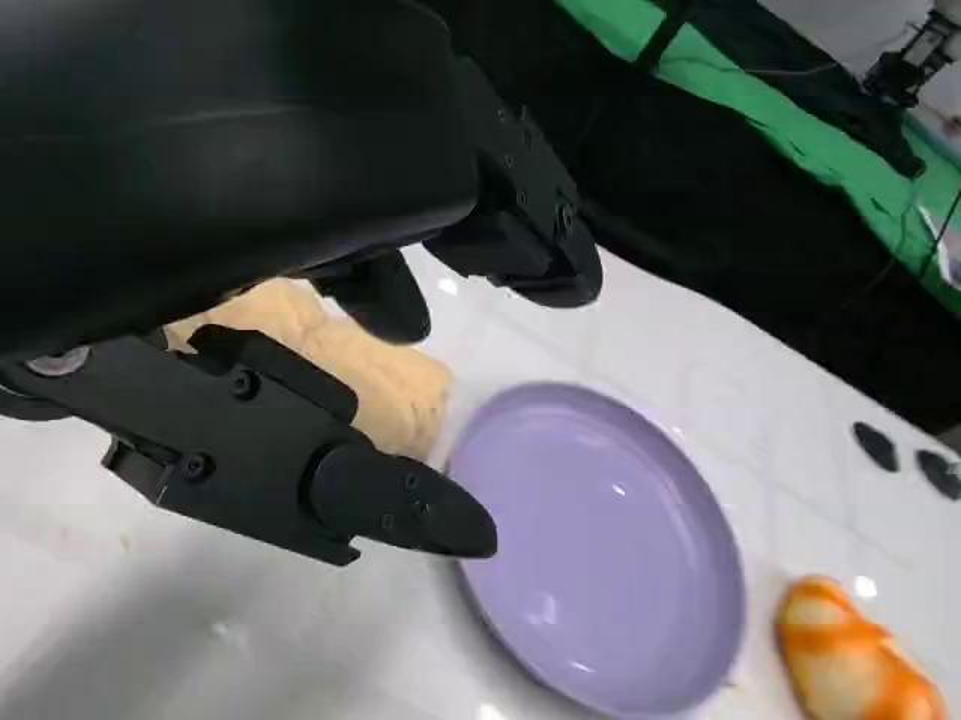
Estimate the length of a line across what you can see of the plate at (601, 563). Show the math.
Physical size ~ 19.7 cm
Opposite edges: (473, 417), (718, 686)
Size in the image = sqrt((718 - 473)**2 + (686 - 417)**2) = 364 px
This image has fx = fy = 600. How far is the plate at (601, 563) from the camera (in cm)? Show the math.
Distance = focal length * physical size / size in the image = 600 * 19.7 / 364 = 32.5 cm
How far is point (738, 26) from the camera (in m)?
1.012
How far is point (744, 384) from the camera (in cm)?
55.4
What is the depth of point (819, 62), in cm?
112.4
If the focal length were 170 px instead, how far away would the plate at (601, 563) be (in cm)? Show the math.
Distance = focal length * physical size / size in the image = 170 * 19.7 / 364 = 9.2 cm
